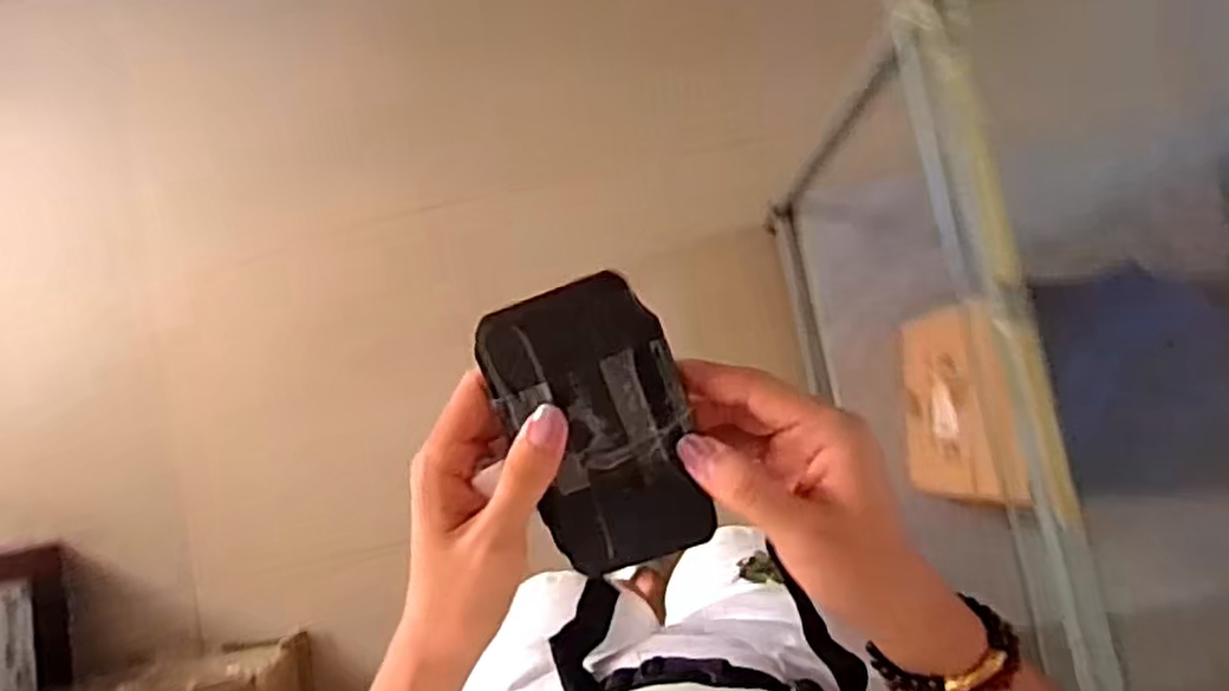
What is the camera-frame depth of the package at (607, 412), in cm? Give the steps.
Edges: (549, 291), (651, 562)
Real span across the view ≈ 12.2 cm
Apparent span = √((651 − 549)² + (562 − 291)²) = 290 px
Focal length ≈ 830 px
Depth = focal length × real span ÷ apparent span = 830 × 12.2 ÷ 290 = 34.9 cm
